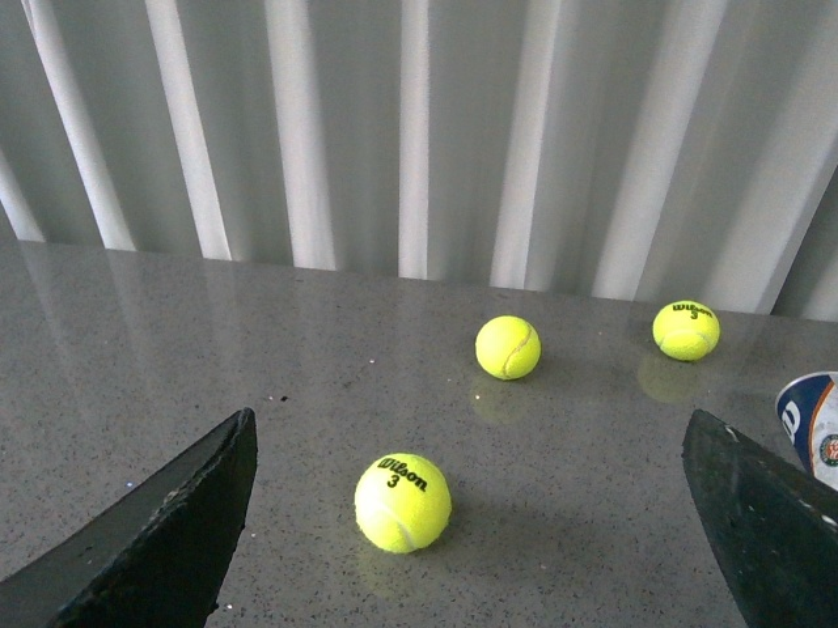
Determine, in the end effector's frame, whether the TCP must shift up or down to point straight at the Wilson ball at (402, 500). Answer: down
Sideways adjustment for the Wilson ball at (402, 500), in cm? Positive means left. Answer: 1.9
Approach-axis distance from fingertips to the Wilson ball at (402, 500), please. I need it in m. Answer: 0.162
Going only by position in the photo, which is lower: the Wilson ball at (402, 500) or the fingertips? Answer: the Wilson ball at (402, 500)
